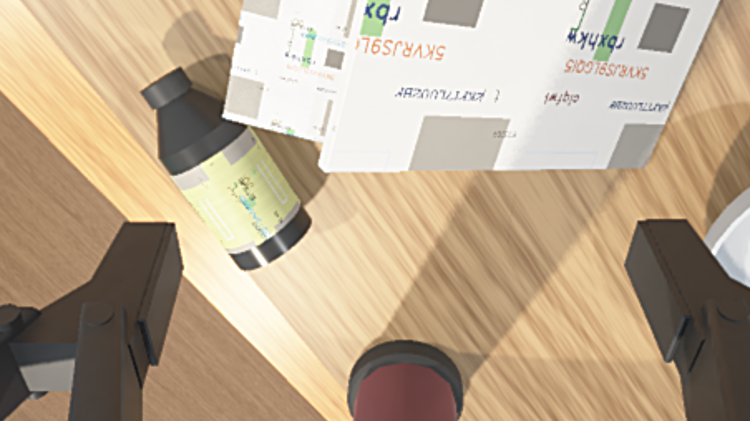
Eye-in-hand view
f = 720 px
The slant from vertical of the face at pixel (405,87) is 57 deg.
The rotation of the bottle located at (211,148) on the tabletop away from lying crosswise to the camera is 60 deg.
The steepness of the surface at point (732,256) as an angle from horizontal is 14 deg.
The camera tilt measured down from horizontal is 63 deg.
